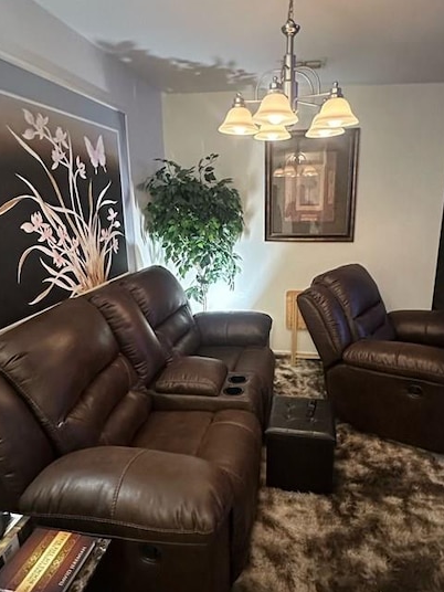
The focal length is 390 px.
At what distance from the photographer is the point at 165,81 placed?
2.97m

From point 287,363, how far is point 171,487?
2.42 m

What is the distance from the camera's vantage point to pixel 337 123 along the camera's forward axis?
5.42 ft

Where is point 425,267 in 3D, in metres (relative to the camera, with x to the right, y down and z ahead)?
(1.77, -0.24, 3.29)

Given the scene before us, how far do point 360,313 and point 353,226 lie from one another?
97 centimetres

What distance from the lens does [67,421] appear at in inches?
59.6

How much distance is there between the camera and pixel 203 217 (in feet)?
9.95

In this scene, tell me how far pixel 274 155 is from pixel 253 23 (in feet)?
4.58

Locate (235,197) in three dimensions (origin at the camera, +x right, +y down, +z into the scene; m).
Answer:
(0.13, -0.82, 3.26)

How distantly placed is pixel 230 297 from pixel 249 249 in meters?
0.49

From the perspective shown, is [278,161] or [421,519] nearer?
[421,519]

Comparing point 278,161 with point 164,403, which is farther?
point 278,161

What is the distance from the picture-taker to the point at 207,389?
2.02m

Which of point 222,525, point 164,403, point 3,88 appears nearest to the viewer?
point 222,525

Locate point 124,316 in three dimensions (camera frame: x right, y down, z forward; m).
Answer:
(-0.50, 0.11, 2.08)

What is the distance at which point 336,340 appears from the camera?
243cm

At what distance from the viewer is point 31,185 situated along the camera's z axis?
71.8 inches

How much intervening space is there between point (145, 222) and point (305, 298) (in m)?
1.41

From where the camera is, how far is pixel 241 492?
58.3 inches

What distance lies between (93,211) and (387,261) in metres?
2.42

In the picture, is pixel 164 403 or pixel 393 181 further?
pixel 393 181

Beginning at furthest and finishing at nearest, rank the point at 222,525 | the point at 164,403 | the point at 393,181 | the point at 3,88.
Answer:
the point at 393,181, the point at 164,403, the point at 3,88, the point at 222,525

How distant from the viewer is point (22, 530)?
121 cm
